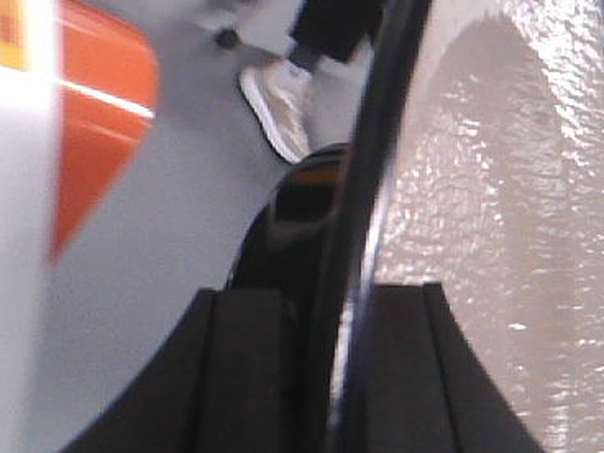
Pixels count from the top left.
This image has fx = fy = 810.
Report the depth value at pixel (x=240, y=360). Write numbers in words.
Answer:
Nine centimetres
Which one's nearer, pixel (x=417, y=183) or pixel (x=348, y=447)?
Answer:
Pixel (x=348, y=447)
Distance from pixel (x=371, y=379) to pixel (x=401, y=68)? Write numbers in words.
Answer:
Four centimetres
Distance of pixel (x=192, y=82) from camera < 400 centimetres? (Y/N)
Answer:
Y
